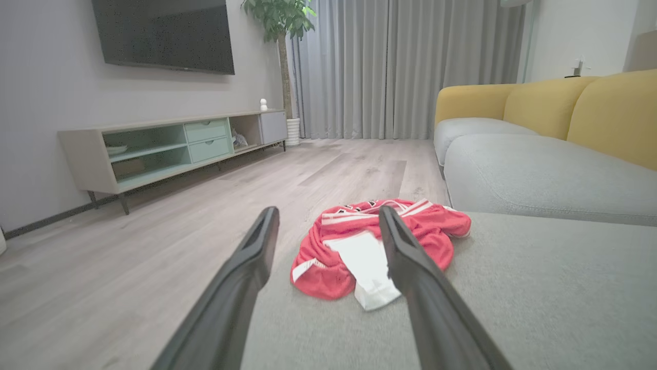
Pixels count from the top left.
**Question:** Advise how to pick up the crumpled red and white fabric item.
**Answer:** Pinch a raised fold and lift gently

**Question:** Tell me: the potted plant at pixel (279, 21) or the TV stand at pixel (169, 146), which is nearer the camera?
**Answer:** the TV stand

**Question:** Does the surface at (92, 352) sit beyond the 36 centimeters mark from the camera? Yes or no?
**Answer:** yes

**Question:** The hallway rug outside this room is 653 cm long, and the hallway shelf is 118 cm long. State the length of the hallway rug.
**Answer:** The hallway rug is 653 cm long.

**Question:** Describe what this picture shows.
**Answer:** A gripper's two dark fingers point toward a crumpled red and white cloth item on a grey surface, in a living room with a yellow and grey sofa, a TV, a low cabinet, a plant and grey curtains.

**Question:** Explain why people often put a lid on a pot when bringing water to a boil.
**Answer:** A lid traps heat and steam, so the water boils sooner and less energy is used.

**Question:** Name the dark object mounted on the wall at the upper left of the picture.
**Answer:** A flat-screen TV

